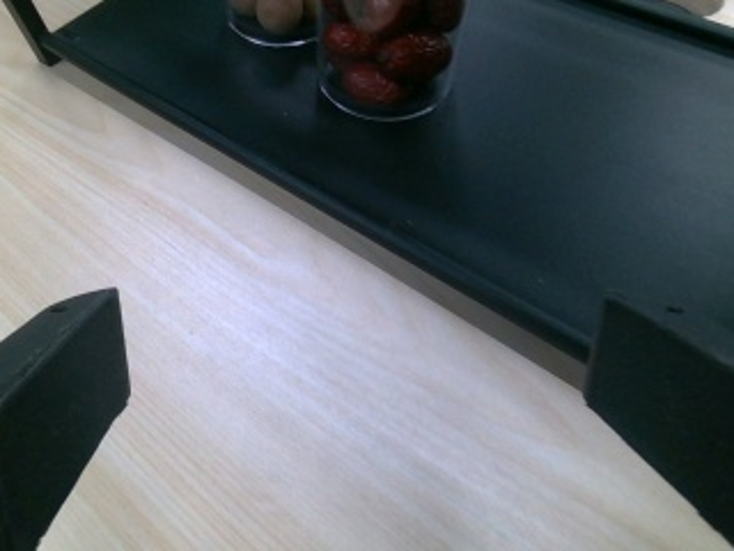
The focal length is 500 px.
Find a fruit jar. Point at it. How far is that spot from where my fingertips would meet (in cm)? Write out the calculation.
Where the fingertips would meet: at (350, 304), depth ≈ 11.2 cm
Fruit jar: at (388, 40), depth ≈ 20.4 cm
Forward = object depth − fingertip depth = 20.4 − 11.2 = 9.2 cm
Right of the fingertips ≈ 2.3 cm
Down from the fingertips ≈ -10.3 cm
Straight-line distance = √(forward² + right² + down²) = √(9.2² + 2.3² + (-10.3)²) = 14.0 cm
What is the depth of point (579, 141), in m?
0.22
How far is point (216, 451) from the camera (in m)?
0.17
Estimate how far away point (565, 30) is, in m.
0.26
